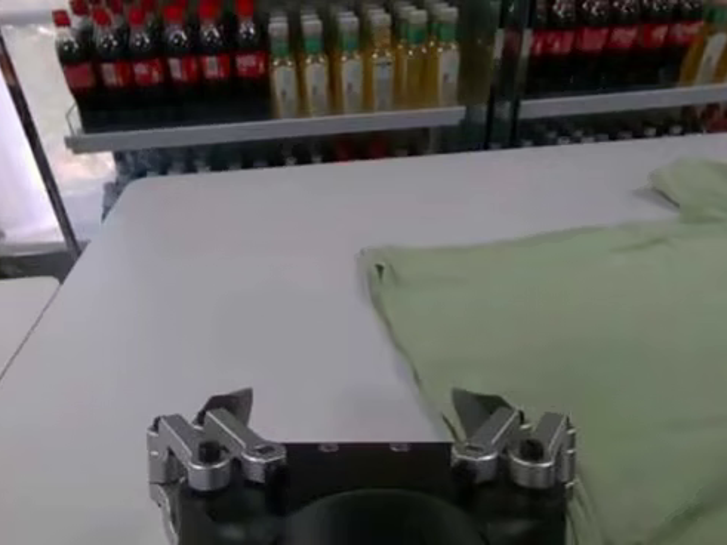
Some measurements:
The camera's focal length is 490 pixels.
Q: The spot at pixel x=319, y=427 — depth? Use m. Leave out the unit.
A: 0.308
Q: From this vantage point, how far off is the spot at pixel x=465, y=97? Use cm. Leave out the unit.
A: 110.6
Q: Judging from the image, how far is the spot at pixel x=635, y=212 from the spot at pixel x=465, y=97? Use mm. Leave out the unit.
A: 645
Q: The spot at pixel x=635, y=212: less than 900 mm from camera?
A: Yes
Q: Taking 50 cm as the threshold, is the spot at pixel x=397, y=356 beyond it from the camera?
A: No
